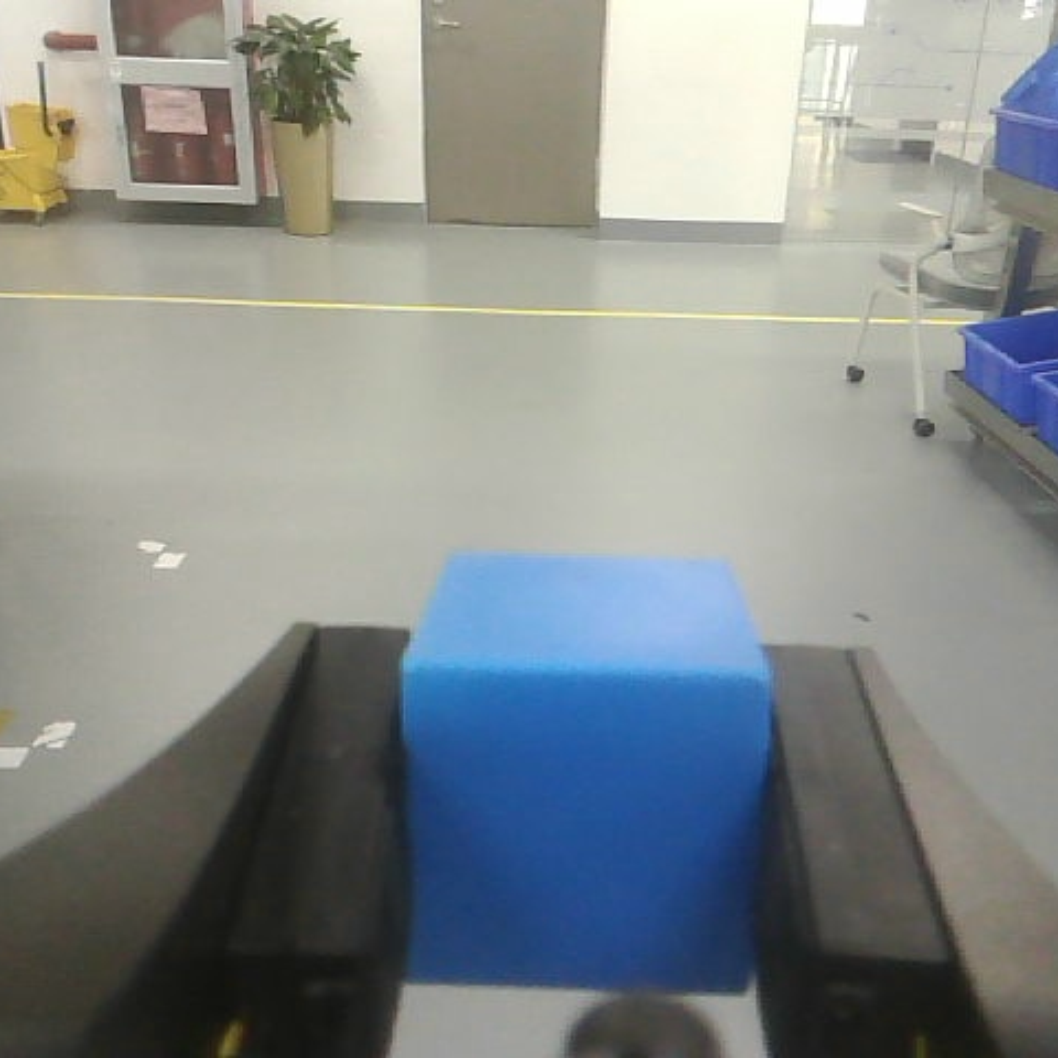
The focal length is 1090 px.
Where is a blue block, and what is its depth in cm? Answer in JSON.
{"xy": [589, 695], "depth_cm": 9.4}
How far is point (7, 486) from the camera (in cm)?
259.9
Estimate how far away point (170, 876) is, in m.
0.074
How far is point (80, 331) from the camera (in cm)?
369.4
